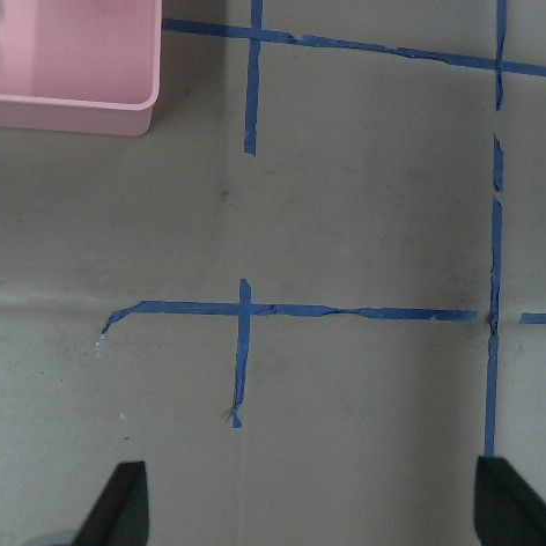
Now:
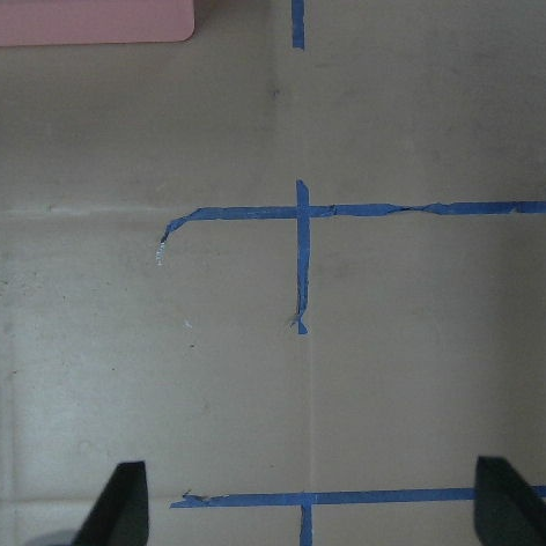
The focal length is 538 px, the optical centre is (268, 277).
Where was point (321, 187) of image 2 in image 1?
[263, 287]
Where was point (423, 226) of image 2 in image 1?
[355, 328]
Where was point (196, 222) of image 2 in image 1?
[138, 315]
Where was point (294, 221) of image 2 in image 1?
[235, 318]
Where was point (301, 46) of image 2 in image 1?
[252, 152]
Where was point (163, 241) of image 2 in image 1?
[104, 332]
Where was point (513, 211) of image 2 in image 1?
[433, 317]
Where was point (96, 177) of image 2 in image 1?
[37, 264]
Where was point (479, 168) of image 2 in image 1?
[406, 277]
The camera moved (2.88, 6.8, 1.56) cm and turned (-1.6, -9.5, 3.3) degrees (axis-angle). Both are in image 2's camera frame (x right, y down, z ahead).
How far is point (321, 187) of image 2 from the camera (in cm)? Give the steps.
In image 1: (263, 287)
Lens distortion: small
Without the rotation = (263, 287) rotated by (1.6, 9.5, -3.3) degrees = (353, 270)
Shift in y = 270 - 187 = 83 px
Pixels from centre = 270 - 277 = -7 px
Depth = (focal length * move down - pixels from centre * move ahead) / shift = (538 * 6.8 - (-7) * 1.56) / 83 = (3658.4 - (-10.92)) / 83 = 3669.32 / 83 = 44.2 cm
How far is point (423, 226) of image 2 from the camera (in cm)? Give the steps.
In image 1: (355, 328)
Lens distortion: small
Without the rotation = (355, 328) rotated by (1.6, 9.5, -3.3) degrees = (452, 307)
Shift in y = 307 - 226 = 81 px
Pixels from centre = 307 - 277 = 30 px
Depth = (focal length * move down - pixels from centre * move ahead) / shift = (538 * 6.8 - 30 * 1.56) / 81 = (3658.4 - 46.8) / 81 = 3611.6 / 81 = 44.6 cm
